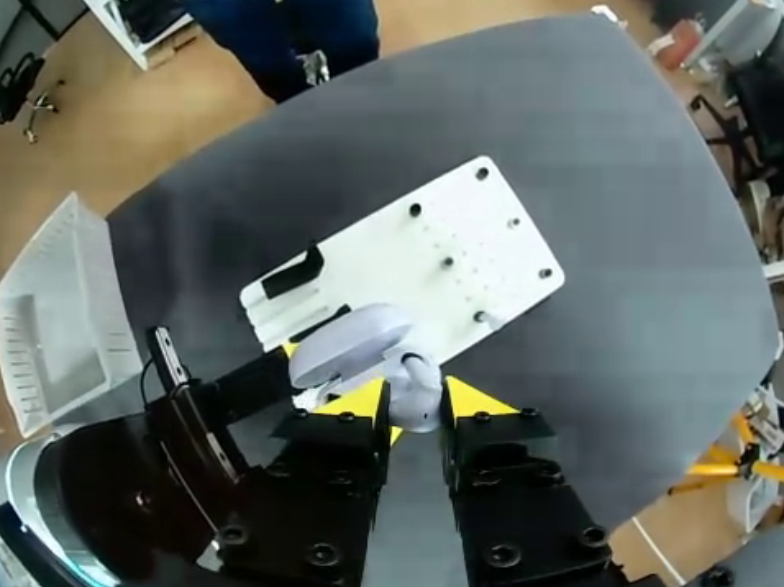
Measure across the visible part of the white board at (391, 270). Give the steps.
True span ≈ 15.7 cm
Endpoints: (363, 220), (442, 362)
Span in the image = √((442 - 363)² + (362 - 220)²) = 162 px
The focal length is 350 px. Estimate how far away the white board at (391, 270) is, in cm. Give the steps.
Depth = focal length · true span / span in the image = 350 · 15.7 / 162 = 33.9 cm
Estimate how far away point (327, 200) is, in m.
0.35
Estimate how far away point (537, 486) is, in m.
0.07
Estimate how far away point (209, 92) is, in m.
1.20
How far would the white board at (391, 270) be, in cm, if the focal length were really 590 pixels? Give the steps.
Depth = focal length · true span / span in the image = 590 · 15.7 / 162 = 57.2 cm
